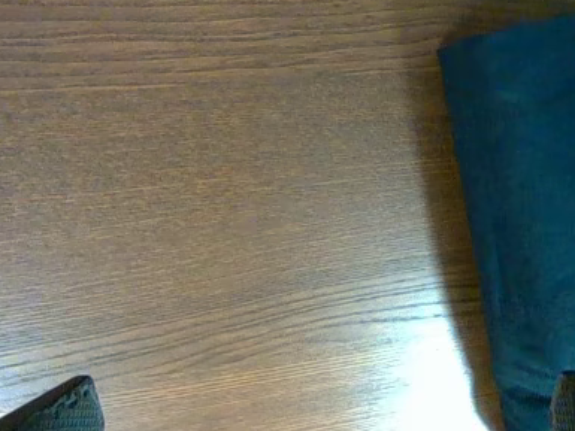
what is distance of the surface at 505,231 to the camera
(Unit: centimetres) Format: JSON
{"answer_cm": 28.2}
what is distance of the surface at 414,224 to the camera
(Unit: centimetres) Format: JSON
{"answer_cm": 30.4}
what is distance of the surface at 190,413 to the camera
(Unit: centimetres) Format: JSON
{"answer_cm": 31.4}
